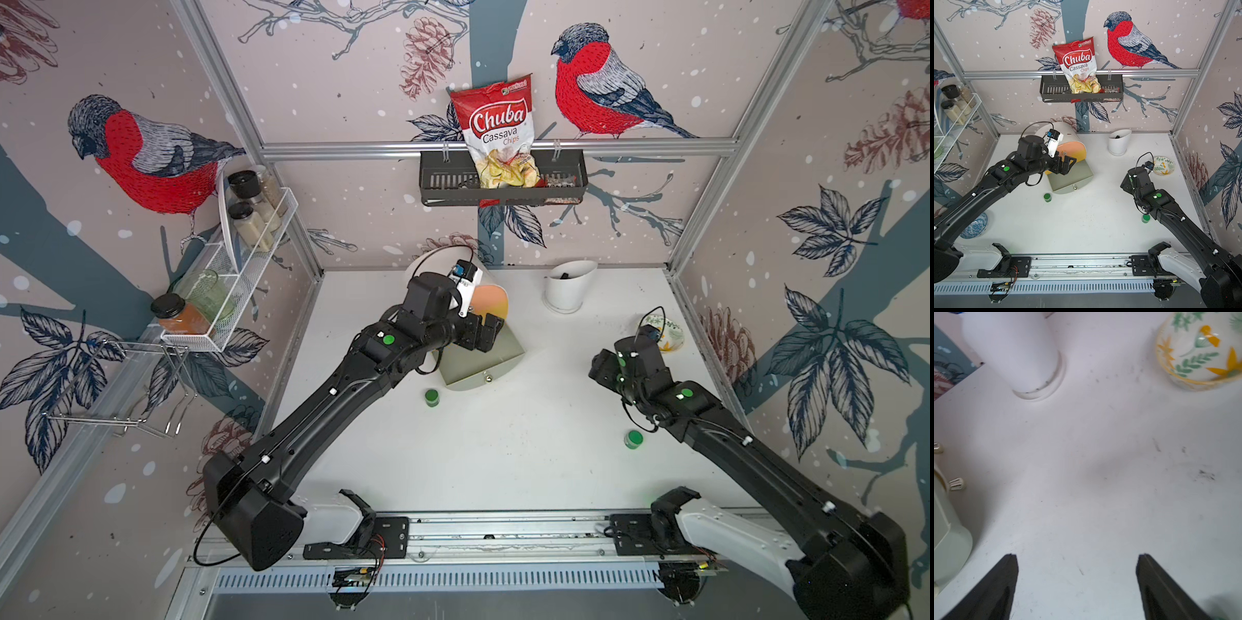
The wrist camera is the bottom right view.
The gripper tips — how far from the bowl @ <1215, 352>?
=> The fingertips are 0.307 m from the bowl @ <1215, 352>.
